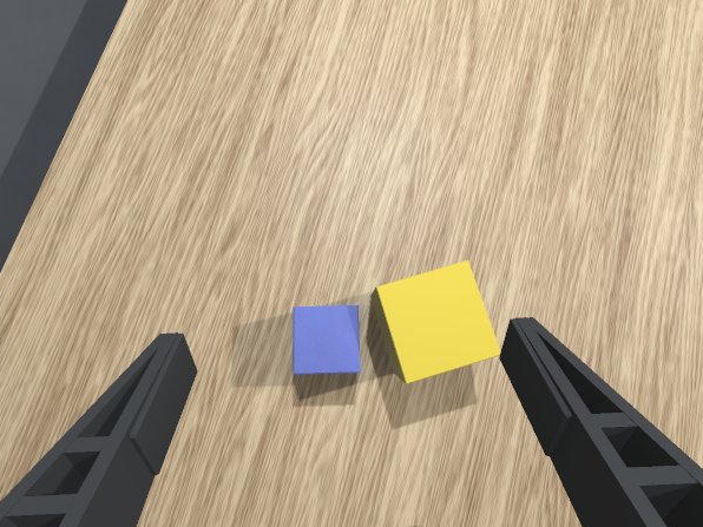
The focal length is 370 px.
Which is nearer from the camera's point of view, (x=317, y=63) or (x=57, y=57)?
(x=317, y=63)

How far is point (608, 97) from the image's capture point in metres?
0.281

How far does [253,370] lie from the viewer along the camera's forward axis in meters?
0.244

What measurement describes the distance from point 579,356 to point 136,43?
1.290 feet

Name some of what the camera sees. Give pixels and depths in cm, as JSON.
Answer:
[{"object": "block", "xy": [326, 340], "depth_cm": 21.1}, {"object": "cube", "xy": [434, 322], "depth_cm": 19.8}]

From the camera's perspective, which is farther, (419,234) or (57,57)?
(57,57)

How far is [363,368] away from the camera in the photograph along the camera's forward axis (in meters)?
0.244

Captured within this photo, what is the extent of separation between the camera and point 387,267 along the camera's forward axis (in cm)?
25.7

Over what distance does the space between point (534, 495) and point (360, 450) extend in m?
0.110

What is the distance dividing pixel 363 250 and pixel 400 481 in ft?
0.485

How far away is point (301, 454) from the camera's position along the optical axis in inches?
9.24

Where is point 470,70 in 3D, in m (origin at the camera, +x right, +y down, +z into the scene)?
(0.090, -0.147, 0.284)

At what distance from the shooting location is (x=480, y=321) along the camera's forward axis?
0.198 metres

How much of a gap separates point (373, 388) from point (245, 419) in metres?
0.083

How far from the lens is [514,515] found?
0.229 meters

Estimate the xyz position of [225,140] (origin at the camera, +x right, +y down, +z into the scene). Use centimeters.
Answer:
(-9.2, -9.0, 27.3)

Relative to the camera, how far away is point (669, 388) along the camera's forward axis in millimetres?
243

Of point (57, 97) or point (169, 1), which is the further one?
point (57, 97)
